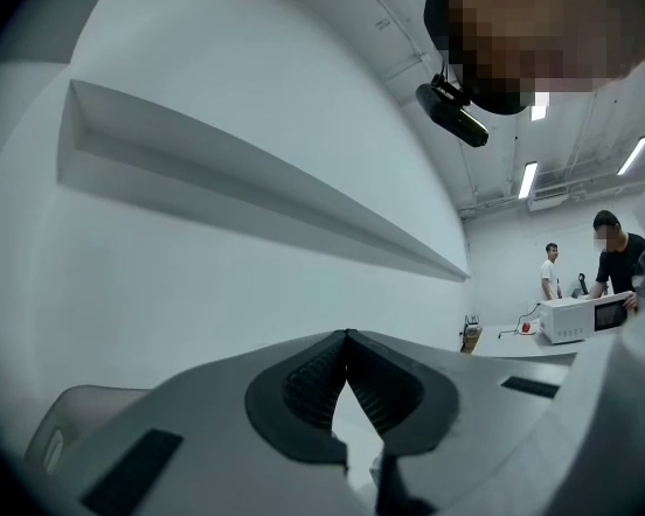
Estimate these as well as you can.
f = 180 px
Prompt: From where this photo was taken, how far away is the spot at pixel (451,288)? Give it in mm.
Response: Close to 2080 mm.

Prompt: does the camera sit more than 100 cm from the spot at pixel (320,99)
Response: No.

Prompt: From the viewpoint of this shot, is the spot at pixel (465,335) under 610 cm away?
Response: Yes.

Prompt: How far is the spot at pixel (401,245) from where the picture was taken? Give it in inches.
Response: About 39.6 in.

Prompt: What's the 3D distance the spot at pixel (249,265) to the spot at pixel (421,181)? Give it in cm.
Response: That's roughly 136.7 cm.

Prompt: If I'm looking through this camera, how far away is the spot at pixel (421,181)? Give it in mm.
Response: Roughly 1187 mm from the viewpoint.

